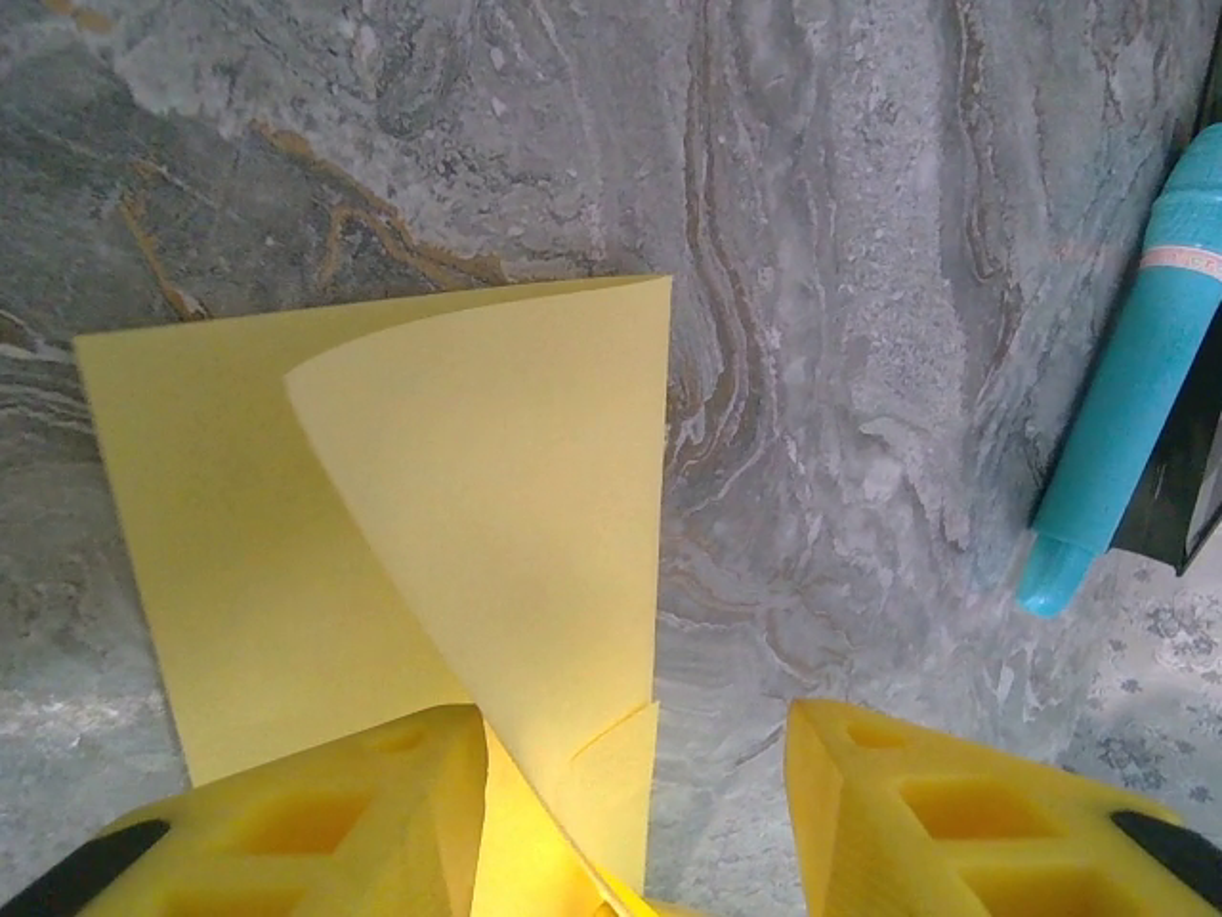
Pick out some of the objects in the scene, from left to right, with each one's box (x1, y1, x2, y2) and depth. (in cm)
1. folded yellow paper: [78, 279, 668, 915], 11.6 cm
2. teal marker: [1018, 124, 1222, 617], 32.9 cm

